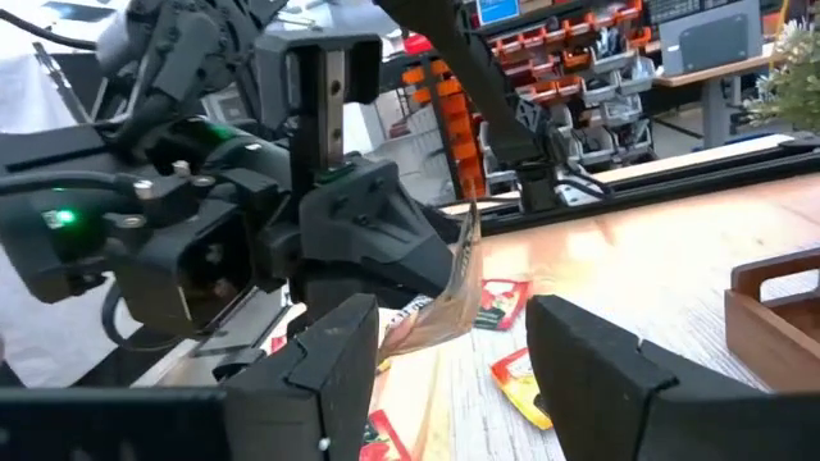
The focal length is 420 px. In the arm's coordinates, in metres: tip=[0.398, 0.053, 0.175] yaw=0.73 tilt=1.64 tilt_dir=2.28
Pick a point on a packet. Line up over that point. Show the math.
Packet: at (451, 307)
Where the gripper would land: below the image
Error right in the image ≈ -0.003 m
Error up in the image ≈ 0.040 m
Image right, in the arm's axes = (cos(yaw), sin(yaw)) = (cos(0.73), sin(0.73)) = (0.745, 0.667)
Image up, in the arm's axes = (-sin(yaw), cos(yaw)) = (-0.667, 0.745)
Move = error right × image right + error up × image up = -0.003 × (0.745, 0.667) + 0.040 × (-0.667, 0.745) = (-0.029, 0.028) m
New position = tip + move = (0.398, 0.053) + (-0.029, 0.028) = (0.369, 0.081) m
Length of the move = √((-0.029)² + 0.028²) = 0.040 m
Lined up to begin with (within 0.02 m)? 0.040 ≥ 0.02, so no
